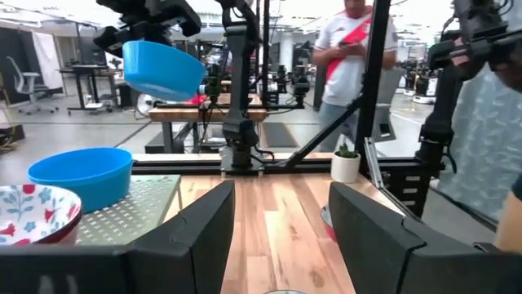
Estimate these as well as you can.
For the fingers to line up with the floral bowl seen at column 41, row 208, the hand should shift 8.9 in left.
In the plane perpendicular to the gripper's axis, the tool must move to align with the solid blue mini bowl seen at column 164, row 72 by 5.4 in left and 1.3 in up.
The gripper, to aim squarely at the floral bowl seen at column 41, row 208, must move in the image down.
